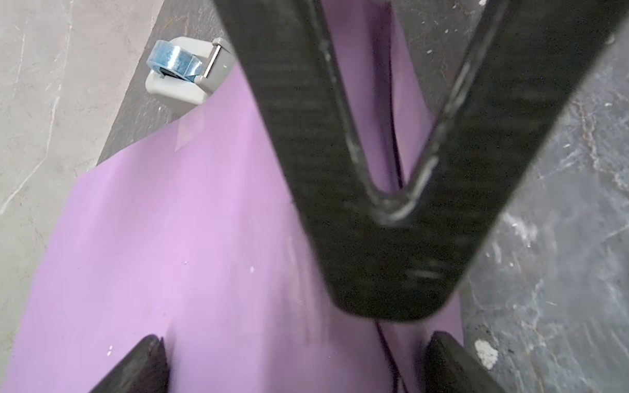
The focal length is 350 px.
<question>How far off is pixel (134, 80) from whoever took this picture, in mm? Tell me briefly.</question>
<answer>Along the camera's viewing axis, pixel (134, 80) is 520 mm out.</answer>
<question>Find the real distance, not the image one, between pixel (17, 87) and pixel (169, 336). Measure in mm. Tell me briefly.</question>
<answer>Going straight from pixel (17, 87) to pixel (169, 336) covers 539 mm.</answer>
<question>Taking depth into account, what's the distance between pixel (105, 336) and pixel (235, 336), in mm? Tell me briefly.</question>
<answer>The distance of pixel (105, 336) from pixel (235, 336) is about 74 mm.</answer>
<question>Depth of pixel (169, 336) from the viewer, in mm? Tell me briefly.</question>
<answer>The photo places pixel (169, 336) at a depth of 95 mm.</answer>
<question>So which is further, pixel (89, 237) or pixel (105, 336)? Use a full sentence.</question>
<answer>Comparing pixel (89, 237) with pixel (105, 336), the object at greater depth is pixel (89, 237).</answer>
